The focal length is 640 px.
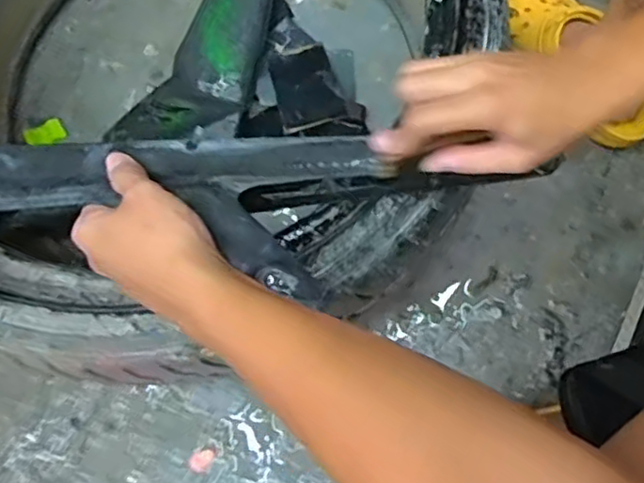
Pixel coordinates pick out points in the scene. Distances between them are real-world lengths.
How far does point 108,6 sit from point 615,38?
0.642m

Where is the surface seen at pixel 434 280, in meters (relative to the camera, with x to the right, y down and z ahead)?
(0.123, 0.040, 0.684)

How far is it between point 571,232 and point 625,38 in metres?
0.365

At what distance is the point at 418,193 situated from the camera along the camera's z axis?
0.478 m

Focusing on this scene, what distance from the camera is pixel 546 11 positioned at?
68.0 centimetres

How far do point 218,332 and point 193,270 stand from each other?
0.040m

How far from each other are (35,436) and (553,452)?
0.596m

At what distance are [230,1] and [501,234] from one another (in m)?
0.410

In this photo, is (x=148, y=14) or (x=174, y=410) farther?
(x=148, y=14)

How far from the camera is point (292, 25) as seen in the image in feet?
2.500

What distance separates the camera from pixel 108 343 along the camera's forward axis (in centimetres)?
48.0

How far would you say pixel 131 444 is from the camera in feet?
2.266

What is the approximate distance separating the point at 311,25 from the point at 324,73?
0.235 ft

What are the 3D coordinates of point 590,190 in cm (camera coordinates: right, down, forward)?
(30.6, -5.8, 68.9)

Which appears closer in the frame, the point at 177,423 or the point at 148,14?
the point at 177,423

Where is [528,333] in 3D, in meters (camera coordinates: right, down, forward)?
(0.222, 0.096, 0.672)

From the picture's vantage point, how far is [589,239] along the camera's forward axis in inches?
26.76

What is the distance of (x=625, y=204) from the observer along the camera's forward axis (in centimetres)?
68.3

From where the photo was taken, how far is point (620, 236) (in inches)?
26.73

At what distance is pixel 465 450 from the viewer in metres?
0.249
